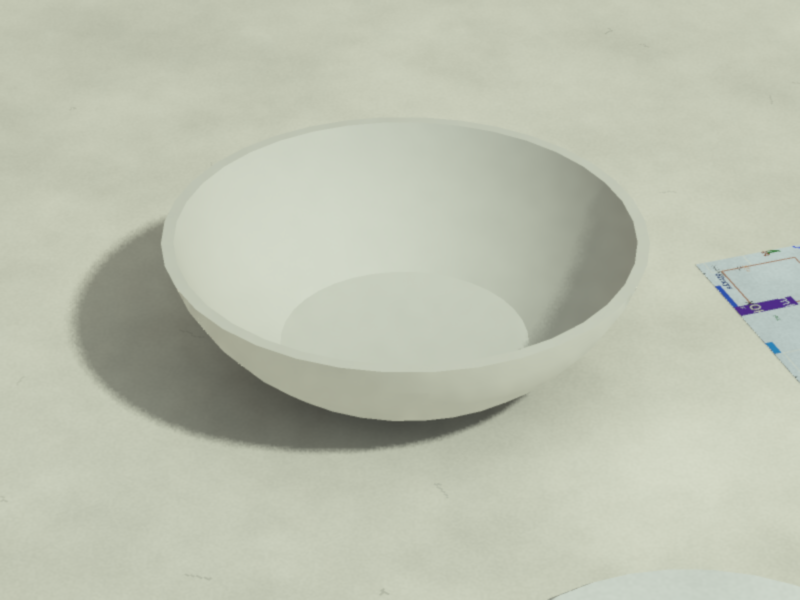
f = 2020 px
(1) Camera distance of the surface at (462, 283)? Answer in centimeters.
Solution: 53.4
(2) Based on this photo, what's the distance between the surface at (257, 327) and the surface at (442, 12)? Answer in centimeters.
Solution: 20.9
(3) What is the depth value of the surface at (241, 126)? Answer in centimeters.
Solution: 61.4
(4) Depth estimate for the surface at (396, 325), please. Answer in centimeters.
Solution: 51.7
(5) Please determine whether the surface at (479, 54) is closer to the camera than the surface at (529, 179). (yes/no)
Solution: no
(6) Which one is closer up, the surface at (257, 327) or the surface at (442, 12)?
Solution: surface at (257, 327)
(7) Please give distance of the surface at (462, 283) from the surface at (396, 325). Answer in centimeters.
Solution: 2.7
